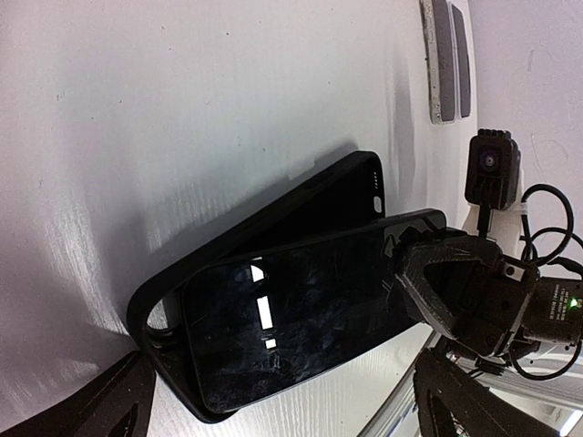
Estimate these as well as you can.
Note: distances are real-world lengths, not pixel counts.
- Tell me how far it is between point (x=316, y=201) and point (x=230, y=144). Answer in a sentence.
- The distance from point (x=316, y=201) to point (x=230, y=144) is 5cm.
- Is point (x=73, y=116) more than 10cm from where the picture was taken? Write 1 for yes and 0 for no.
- 0
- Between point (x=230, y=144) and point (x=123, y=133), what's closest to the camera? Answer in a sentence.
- Checking point (x=230, y=144) against point (x=123, y=133), the one with less depth is point (x=123, y=133).
